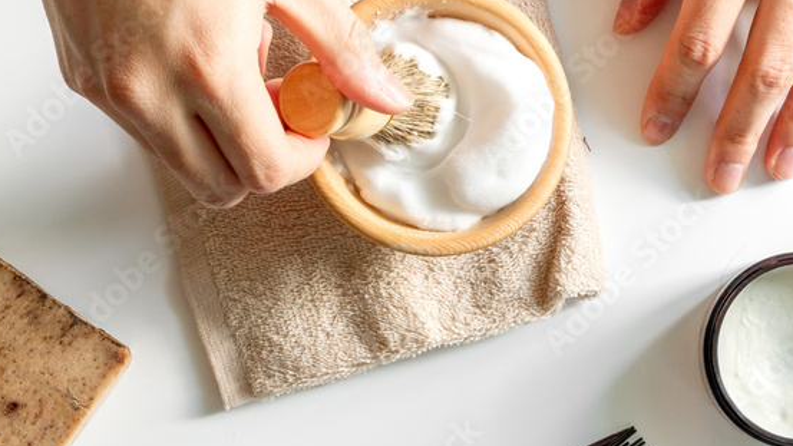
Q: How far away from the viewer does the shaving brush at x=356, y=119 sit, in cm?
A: Estimated at 42.3 centimetres.
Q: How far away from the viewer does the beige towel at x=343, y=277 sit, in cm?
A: Estimated at 51.1 centimetres.
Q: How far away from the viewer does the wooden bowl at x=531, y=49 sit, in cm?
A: Estimated at 46.5 centimetres.
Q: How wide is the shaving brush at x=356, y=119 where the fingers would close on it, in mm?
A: I'd say 30 millimetres.
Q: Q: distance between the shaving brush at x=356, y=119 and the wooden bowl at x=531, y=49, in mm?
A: Around 77 millimetres, point to point.
